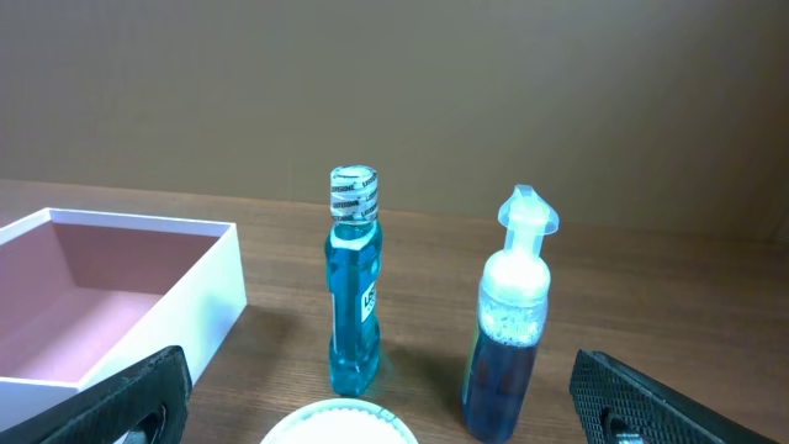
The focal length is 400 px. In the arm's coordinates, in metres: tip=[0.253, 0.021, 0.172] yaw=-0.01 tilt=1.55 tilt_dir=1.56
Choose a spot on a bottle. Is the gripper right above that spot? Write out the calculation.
Bottle: pixel (515, 275)
Spot straight below the gripper: below the picture
Gap right in the picture ~ 0.080 m
Gap up in the picture ~ 0.137 m
Picture right, in the arm's axes = (cos(yaw), sin(yaw)) = (cos(-0.01), sin(-0.01)) = (1.000, -0.010)
Picture up, in the arm's axes = (-sin(yaw), cos(yaw)) = (0.010, 1.000)
Move = gap right * picture right + gap up * picture up = 0.080 * (1.000, -0.010) + 0.137 * (0.010, 1.000) = (0.081, 0.136) m
New position = tip + move = (0.253, 0.021) + (0.081, 0.136) = (0.334, 0.157) m
Distance to move = sqrt(0.081**2 + 0.136**2) = 0.158 m
Lined up (within 0.02 m)? 0.158 >= 0.02, so no
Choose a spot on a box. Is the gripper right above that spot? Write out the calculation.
Box: pixel (121, 283)
Spot straight below the gripper: below the picture
Gap right in the picture ~ -0.271 m
Gap up in the picture ~ 0.270 m
Picture right, in the arm's axes = (cos(yaw), sin(yaw)) = (cos(-0.01), sin(-0.01)) = (1.000, -0.010)
Picture up, in the arm's axes = (-sin(yaw), cos(yaw)) = (0.010, 1.000)
Move = gap right * picture right + gap up * picture up = -0.271 * (1.000, -0.010) + 0.270 * (0.010, 1.000) = (-0.268, 0.273) m
New position = tip + move = (0.253, 0.021) + (-0.268, 0.273) = (-0.015, 0.294) m
Distance to move = sqrt((-0.268)**2 + 0.273**2) = 0.383 m
Lined up (within 0.02 m)? 0.383 >= 0.02, so no
